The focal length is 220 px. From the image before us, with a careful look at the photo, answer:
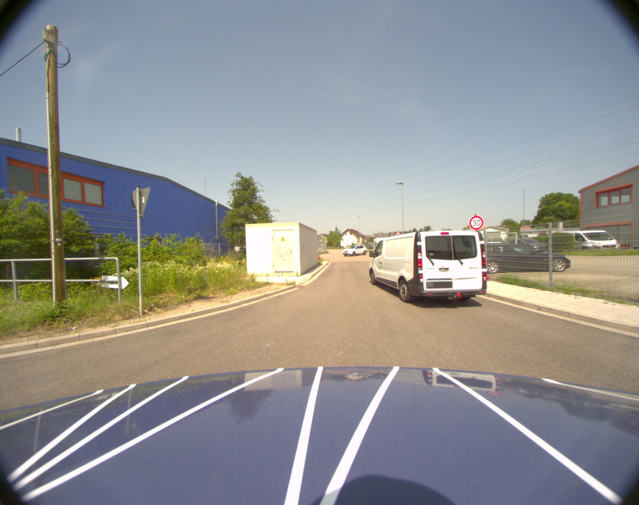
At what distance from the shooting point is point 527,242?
291 inches

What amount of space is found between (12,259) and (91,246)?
2.67m

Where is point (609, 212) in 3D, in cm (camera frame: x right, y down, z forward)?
(2699, -398, 2101)

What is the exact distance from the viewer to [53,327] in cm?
472

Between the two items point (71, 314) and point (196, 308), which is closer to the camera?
point (71, 314)

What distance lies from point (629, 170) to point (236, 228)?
1432 inches

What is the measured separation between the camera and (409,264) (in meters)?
5.86

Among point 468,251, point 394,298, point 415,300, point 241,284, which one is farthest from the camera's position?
point 241,284

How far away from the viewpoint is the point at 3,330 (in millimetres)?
4435

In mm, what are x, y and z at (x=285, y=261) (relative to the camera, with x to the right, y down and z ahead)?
(-1879, 321, 12067)

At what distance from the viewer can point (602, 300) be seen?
5640 mm

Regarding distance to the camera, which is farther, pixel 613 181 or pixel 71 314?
pixel 613 181

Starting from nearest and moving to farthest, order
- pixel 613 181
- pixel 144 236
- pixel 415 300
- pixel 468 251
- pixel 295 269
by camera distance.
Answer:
pixel 415 300 → pixel 468 251 → pixel 295 269 → pixel 144 236 → pixel 613 181

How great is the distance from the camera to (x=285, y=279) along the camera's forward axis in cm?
978

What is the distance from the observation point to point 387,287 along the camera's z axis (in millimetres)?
7487

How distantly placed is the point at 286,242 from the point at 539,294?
10.1m

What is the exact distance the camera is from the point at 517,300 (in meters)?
6.45

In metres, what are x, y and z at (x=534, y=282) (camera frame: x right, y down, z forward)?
(8.00, 1.04, 8.40)

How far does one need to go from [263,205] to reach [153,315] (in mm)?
20997

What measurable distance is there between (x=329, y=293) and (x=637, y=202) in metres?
28.9

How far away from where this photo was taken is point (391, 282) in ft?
23.3

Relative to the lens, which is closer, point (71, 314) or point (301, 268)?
point (71, 314)

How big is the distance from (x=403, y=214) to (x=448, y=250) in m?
15.5
